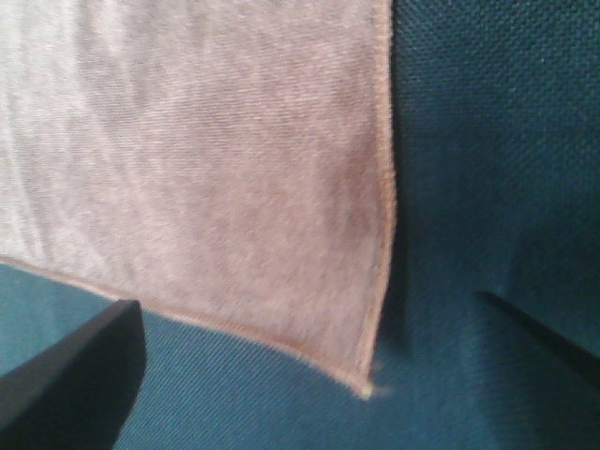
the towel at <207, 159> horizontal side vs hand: left
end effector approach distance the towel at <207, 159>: 89 millimetres
